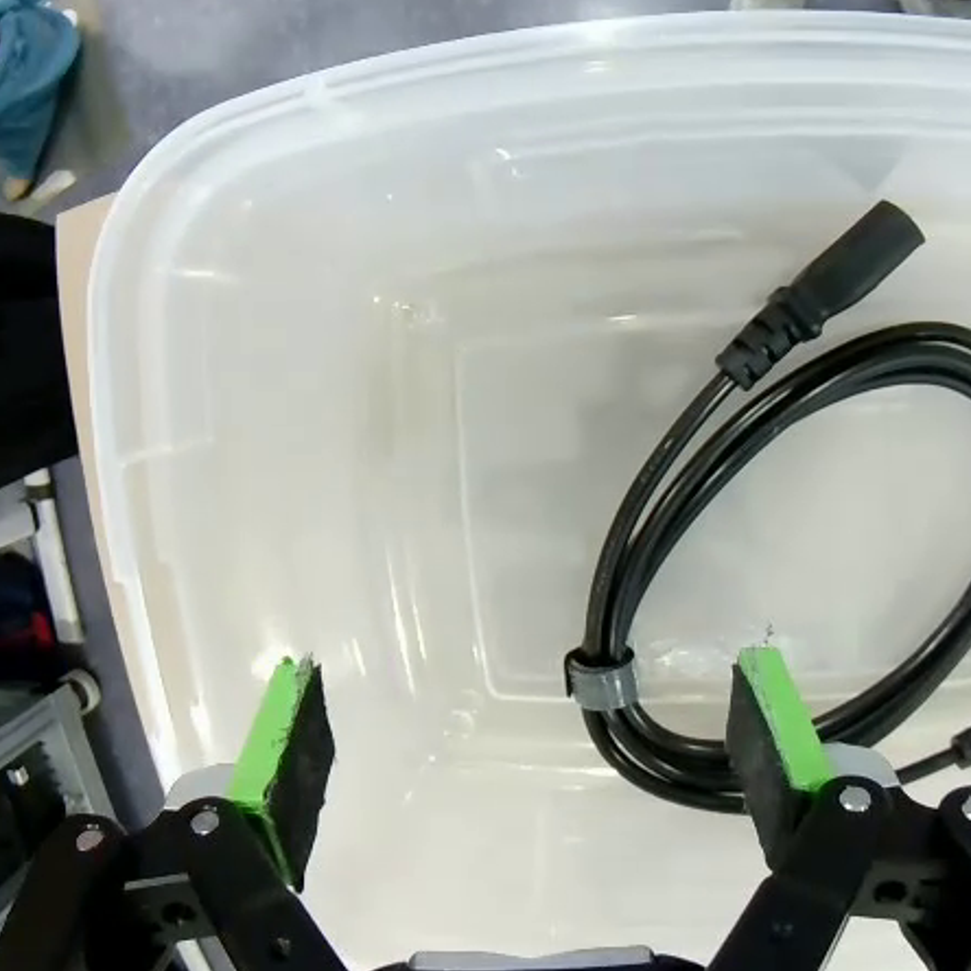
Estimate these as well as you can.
[INFO] the connector located at (840, 278) aperture needed: 1.4 cm
